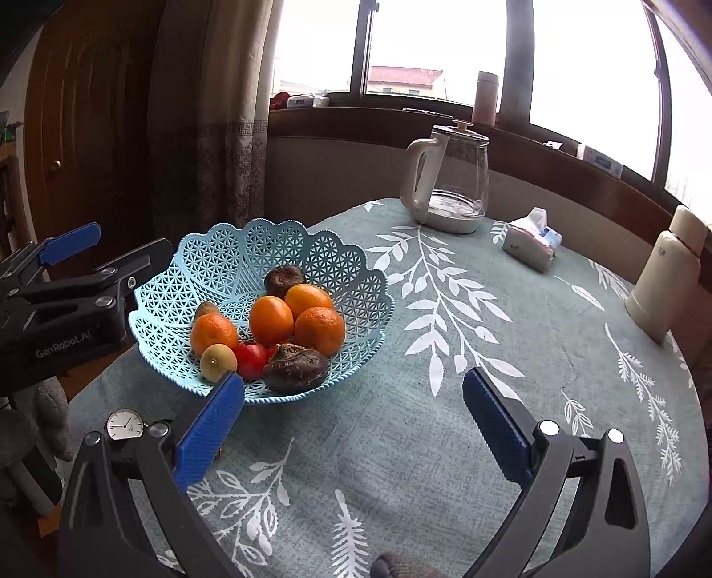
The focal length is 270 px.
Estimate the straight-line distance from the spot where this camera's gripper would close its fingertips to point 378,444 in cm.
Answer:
7.7

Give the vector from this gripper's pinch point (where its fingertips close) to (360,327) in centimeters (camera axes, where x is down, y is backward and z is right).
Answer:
(-0.8, -10.0, 0.5)

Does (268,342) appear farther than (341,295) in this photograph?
No

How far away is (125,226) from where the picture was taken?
43.99 inches

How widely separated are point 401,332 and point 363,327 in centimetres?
5.2

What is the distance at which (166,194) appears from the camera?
43.63 inches

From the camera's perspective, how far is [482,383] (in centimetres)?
9.6

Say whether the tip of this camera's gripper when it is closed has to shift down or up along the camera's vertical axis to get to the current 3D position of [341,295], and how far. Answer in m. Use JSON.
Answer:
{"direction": "up", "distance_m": 0.034}

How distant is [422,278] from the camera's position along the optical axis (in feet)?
1.100

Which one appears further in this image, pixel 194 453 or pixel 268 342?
pixel 268 342

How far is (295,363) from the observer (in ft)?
0.522

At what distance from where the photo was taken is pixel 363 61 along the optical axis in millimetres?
694

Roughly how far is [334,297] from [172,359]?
0.161 meters

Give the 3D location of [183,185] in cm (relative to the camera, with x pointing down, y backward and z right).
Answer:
(-52.6, -107.5, -83.2)

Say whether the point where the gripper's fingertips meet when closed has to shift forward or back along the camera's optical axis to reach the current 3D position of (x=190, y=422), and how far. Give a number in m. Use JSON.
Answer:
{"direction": "back", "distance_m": 0.059}

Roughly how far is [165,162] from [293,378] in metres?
1.431

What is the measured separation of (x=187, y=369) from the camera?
16.7 cm

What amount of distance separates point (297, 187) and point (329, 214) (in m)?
0.166

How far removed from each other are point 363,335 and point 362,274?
6.9 centimetres

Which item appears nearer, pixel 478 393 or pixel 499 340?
pixel 478 393

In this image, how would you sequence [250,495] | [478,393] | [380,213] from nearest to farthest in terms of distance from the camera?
[478,393] < [250,495] < [380,213]

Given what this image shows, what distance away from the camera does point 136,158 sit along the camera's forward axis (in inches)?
38.83

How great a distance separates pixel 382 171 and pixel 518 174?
0.395 metres

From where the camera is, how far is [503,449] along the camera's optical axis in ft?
0.234

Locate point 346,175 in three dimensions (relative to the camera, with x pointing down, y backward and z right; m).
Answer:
(-0.378, -0.825, -0.023)

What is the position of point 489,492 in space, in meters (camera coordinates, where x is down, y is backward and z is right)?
(0.135, -0.132, 0.092)

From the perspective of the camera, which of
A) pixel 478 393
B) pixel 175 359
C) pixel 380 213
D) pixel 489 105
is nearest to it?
pixel 478 393
